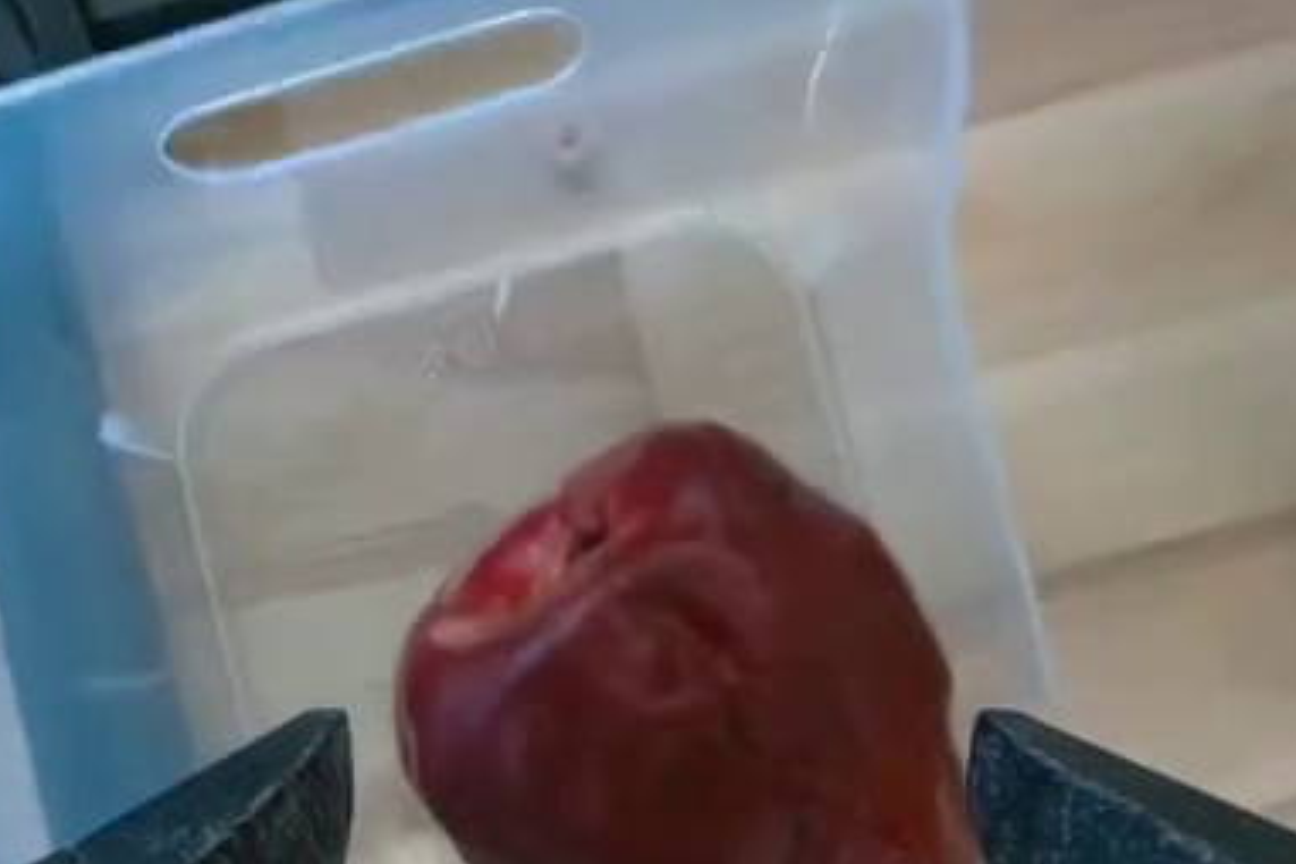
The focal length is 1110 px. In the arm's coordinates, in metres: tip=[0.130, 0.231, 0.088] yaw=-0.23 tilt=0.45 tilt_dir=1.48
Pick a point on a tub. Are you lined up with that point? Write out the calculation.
Tub: pixel (113, 454)
Spot straight below the gripper: (662, 745)
Gap right in the picture: about -0.103 m
Gap up in the picture: about 0.050 m
Picture right, in the arm's axes = (cos(yaw), sin(yaw)) = (cos(-0.23), sin(-0.23)) = (0.974, -0.228)
Picture up, in the arm's axes = (-sin(yaw), cos(yaw)) = (0.228, 0.974)
Move = gap right * picture right + gap up * picture up = -0.103 * (0.974, -0.228) + 0.050 * (0.228, 0.974) = (-0.089, 0.072) m
Target = tip + move = (0.130, 0.231) + (-0.089, 0.072) = (0.041, 0.303) m
Distance to move = sqrt((-0.089)^2 + 0.072^2) = 0.114 m
Lined up (within 0.02 m)? 0.114 >= 0.02, so no
